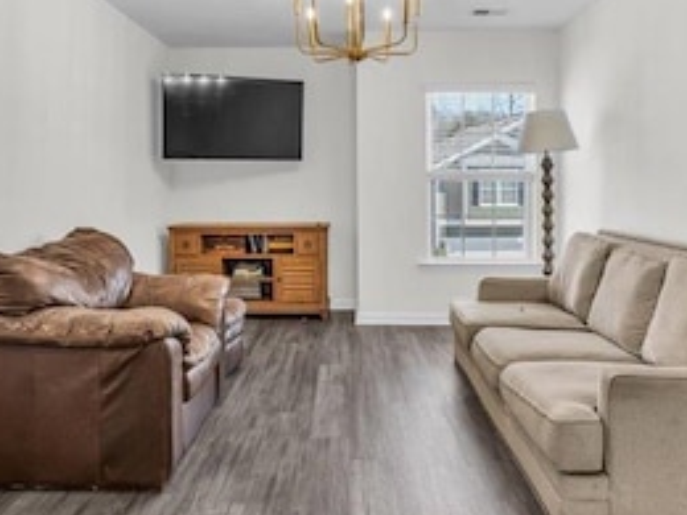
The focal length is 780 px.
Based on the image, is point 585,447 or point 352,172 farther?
point 352,172

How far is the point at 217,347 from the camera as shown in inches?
165

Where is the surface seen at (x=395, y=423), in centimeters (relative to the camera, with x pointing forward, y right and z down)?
(399, 25, 81)

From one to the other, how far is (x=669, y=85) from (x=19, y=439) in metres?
3.63

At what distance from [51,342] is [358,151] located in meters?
3.88

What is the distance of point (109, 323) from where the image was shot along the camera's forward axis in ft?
10.2

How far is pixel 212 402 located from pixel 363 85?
3.32m

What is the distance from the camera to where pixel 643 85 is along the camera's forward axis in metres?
4.57

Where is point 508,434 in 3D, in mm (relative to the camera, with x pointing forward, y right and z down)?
(3471, 705, 746)

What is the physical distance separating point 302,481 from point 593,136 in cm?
348

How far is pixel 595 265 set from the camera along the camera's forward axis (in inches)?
179

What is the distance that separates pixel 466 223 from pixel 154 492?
410 centimetres

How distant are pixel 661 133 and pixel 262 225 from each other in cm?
354

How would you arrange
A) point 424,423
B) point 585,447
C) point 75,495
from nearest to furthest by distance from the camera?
point 585,447 < point 75,495 < point 424,423

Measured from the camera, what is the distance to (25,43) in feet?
12.7

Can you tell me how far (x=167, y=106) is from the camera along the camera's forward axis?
6.71 meters

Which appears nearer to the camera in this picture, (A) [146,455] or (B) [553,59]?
(A) [146,455]

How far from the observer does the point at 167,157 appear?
6.77m

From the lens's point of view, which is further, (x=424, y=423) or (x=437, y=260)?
(x=437, y=260)

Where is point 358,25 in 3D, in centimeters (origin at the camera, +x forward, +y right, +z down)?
(373, 7, -115)

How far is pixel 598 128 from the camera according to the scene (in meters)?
5.40

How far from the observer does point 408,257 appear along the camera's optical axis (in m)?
6.58

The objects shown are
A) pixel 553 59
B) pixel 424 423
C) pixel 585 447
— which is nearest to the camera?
pixel 585 447
